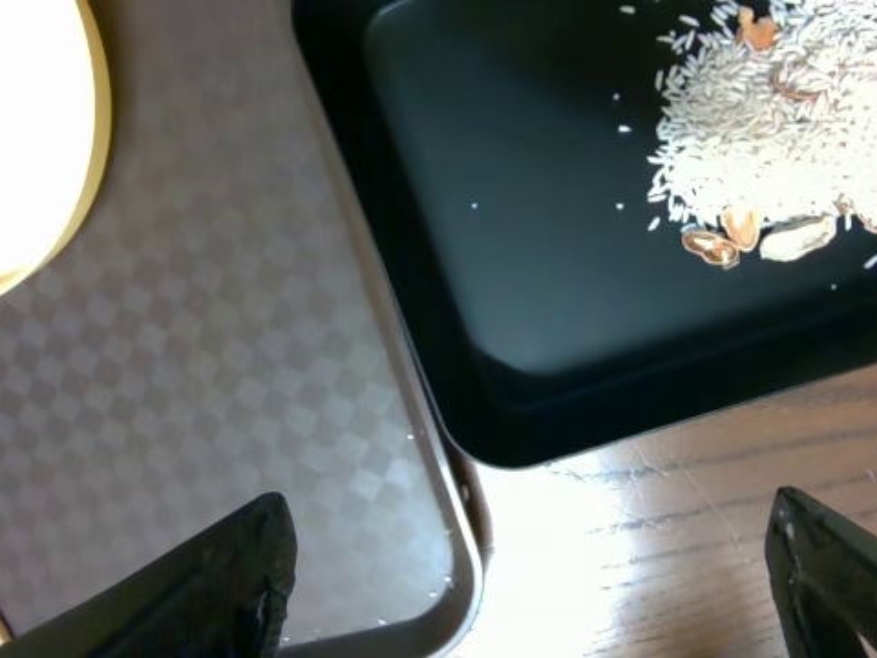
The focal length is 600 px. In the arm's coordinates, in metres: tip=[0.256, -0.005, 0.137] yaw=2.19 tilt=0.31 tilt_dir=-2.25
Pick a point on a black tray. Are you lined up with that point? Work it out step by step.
Black tray: at (591, 339)
Going straight down, the gripper lands at: (552, 364)
Error right in the picture ≈ 0.015 m
Error up in the picture ≈ 0.011 m
Picture right, in the arm's axes = (cos(yaw), sin(yaw)) = (cos(2.19), sin(2.19)) = (-0.580, 0.814)
Picture up, in the arm's axes = (-sin(yaw), cos(yaw)) = (-0.814, -0.580)
Move = error right × picture right + error up × picture up = 0.015 × (-0.580, 0.814) + 0.011 × (-0.814, -0.580) = (-0.018, 0.006) m
Goal = tip + move = (0.256, -0.005) + (-0.018, 0.006) = (0.238, 0.001) m
Length of the move = √((-0.018)² + 0.006²) = 0.019 m
Lined up (within 0.02 m)? 0.019 < 0.02, so yes
